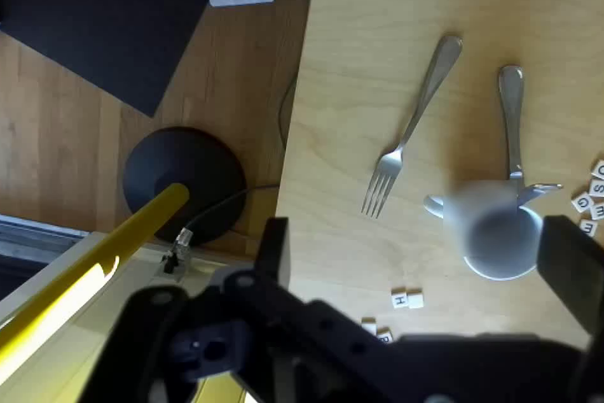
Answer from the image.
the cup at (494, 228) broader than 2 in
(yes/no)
yes
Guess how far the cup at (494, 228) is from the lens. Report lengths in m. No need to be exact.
about 0.47 m
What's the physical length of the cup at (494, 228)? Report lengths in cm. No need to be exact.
about 11 cm
